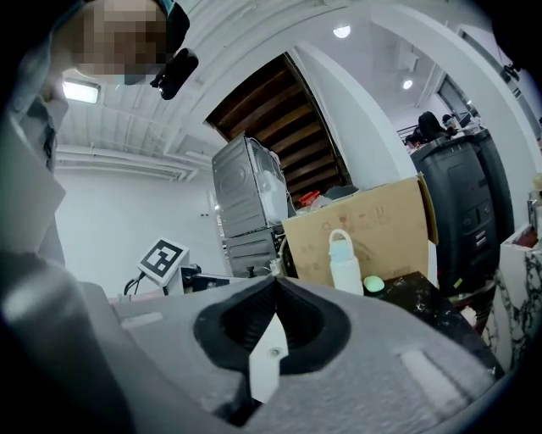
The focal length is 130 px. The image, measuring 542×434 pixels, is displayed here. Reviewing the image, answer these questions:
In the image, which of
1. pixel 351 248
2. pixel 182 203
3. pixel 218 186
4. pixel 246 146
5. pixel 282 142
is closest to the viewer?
pixel 351 248

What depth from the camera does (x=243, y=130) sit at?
5.316ft

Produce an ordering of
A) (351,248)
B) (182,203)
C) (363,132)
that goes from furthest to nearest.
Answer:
(182,203), (363,132), (351,248)

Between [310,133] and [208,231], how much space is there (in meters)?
2.66

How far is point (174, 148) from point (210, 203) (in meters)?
1.46

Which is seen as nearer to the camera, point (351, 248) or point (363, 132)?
point (351, 248)

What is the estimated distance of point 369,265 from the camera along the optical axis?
368mm

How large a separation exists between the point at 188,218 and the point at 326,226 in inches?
105.80

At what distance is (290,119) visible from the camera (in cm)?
147.2

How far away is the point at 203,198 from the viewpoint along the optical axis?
2.74 metres

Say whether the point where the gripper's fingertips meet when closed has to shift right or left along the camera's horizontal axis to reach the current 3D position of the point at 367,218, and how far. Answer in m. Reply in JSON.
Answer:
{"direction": "right", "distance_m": 0.318}

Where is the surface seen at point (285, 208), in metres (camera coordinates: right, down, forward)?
(0.116, -0.054, 1.109)

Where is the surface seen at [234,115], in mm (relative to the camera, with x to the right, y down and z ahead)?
(-535, -1378, 1496)

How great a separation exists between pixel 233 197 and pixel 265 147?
634 mm

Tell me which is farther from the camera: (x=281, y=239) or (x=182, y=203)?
(x=182, y=203)

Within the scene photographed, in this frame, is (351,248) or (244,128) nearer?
(351,248)

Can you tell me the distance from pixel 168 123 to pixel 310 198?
213.1 cm

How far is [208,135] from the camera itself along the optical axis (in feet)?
5.41

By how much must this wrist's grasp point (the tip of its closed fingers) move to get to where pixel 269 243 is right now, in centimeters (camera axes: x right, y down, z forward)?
(-1.2, 15.7, 79.7)

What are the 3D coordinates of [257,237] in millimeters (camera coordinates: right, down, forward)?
(-110, 177, 955)

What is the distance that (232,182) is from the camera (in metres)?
1.08

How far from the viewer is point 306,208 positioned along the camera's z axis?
2.436ft

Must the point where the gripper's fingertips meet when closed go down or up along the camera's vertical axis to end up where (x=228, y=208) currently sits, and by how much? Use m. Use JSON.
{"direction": "up", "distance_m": 0.101}

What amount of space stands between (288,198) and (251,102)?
54.68 inches

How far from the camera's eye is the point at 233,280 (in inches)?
7.05

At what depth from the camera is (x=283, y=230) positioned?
981 millimetres

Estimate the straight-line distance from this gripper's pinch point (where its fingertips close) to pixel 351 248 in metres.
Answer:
0.32
